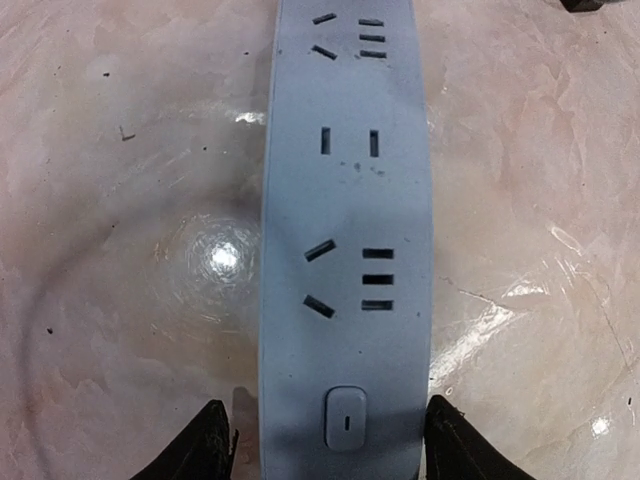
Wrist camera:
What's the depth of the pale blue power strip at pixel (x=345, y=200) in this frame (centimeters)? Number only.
8.7
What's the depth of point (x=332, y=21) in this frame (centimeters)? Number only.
9.3
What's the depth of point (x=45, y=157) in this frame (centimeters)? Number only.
11.2
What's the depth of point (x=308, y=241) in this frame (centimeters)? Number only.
8.5
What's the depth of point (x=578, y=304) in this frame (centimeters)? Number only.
11.6
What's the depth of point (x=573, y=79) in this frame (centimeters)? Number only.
12.7
